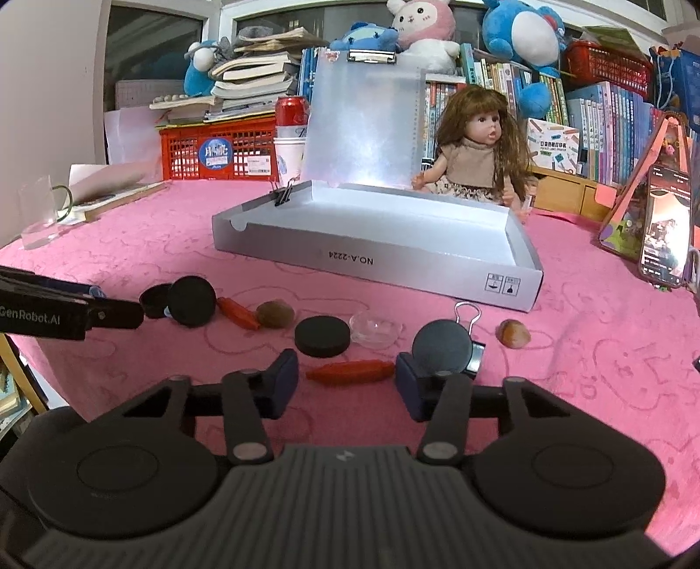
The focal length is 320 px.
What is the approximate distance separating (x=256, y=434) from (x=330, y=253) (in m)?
0.21

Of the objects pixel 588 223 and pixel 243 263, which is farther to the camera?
pixel 588 223

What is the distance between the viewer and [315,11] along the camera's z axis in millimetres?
718

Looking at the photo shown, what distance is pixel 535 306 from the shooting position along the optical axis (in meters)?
0.24

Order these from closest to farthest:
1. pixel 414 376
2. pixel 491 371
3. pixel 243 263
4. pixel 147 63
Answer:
1. pixel 414 376
2. pixel 491 371
3. pixel 243 263
4. pixel 147 63

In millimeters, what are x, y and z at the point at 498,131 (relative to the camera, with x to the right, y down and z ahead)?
(262, -252, 478)

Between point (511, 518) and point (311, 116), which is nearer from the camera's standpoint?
point (511, 518)

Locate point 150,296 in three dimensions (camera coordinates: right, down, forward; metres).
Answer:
(-0.148, 0.014, 0.215)

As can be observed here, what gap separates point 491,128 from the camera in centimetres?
46.9

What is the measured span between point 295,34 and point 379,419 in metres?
0.70

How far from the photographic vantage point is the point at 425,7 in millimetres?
546

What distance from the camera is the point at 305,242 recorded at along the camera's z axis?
27.5 centimetres

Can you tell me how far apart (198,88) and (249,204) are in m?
0.58

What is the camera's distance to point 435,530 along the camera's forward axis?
36mm

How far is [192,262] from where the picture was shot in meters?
0.29

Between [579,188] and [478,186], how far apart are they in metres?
0.24

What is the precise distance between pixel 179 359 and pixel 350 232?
0.808 ft

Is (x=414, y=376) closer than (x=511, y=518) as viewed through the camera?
No

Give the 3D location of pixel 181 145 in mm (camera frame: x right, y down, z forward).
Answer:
(-431, -350, 729)

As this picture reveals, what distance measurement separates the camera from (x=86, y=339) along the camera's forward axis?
0.18 metres

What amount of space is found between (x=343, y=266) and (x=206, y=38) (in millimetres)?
1001

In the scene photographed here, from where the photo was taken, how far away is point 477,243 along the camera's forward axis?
0.36m

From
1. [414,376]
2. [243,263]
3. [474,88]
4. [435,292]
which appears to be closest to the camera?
[414,376]
